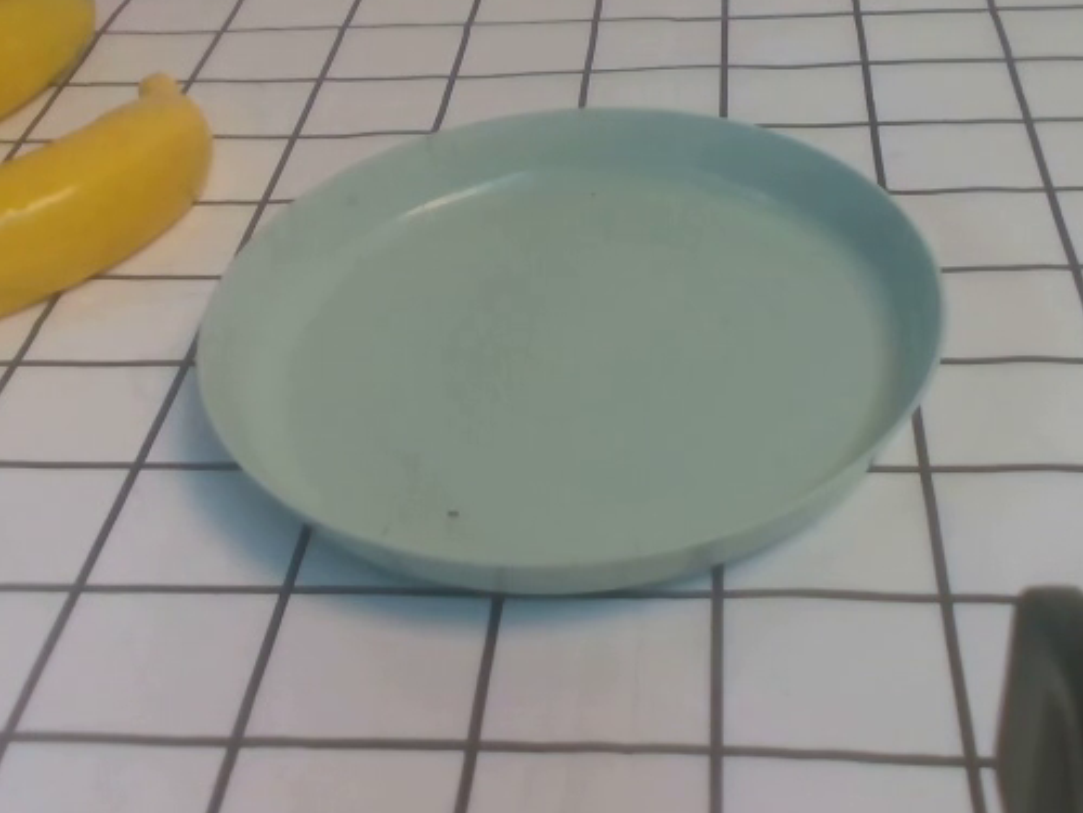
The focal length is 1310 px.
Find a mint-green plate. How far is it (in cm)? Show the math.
Position in the image: (551, 352)
Endpoints: (200, 351), (936, 351)
Span in pixels = 936 - 200 = 736 px
True span ~ 19.4 cm
Depth = focal length * true span / span in pixels = 1310 * 19.4 / 736 = 34.5 cm
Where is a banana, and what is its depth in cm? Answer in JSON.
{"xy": [16, 233], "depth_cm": 38.5}
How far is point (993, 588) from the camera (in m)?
0.300
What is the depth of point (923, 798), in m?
0.261
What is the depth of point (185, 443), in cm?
35.6
